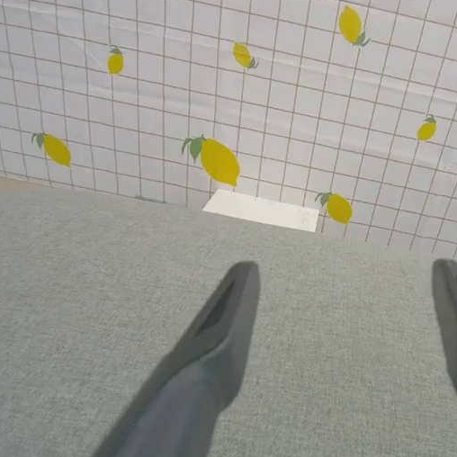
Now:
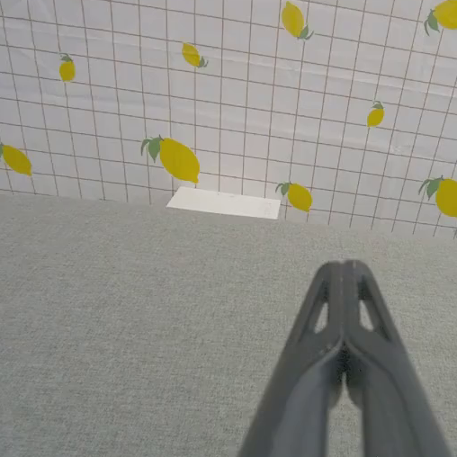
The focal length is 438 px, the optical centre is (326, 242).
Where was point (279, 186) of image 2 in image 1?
[319, 196]
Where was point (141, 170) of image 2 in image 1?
[180, 169]
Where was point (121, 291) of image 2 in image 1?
[166, 309]
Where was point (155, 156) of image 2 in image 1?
[195, 156]
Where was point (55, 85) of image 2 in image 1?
[102, 76]
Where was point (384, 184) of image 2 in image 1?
[429, 202]
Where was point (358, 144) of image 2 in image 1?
[406, 158]
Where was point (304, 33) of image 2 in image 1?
[360, 40]
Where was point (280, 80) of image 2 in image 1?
[330, 86]
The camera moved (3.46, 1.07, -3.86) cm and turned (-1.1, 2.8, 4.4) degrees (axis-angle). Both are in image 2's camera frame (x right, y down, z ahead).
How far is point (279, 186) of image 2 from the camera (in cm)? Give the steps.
Match in image 1: (319, 196)
Lens distortion: small
With the camera's turn undone = (319, 196) rotated by (1.1, -2.8, -4.4) degrees = (294, 189)
Shift in x = 294 - 279 = 15 px
Pixels from centre = 294 - 326 = -32 px
Depth = (focal length * move right - pixels from centre * move ahead) / shift = (438 * 3.46 - (-32) * (-3.86)) / 15 = (1515.48 - 123.52) / 15 = 1391.96 / 15 = 92.8 cm
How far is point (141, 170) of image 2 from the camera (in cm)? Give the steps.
Match in image 1: (180, 169)
Lens distortion: small
With the camera's turn undone = (180, 169) rotated by (1.1, -2.8, -4.4) degrees = (150, 171)
Shift in x = 150 - 141 = 9 px, too small to triangulate
Depth by eye ≈ 92.6 cm
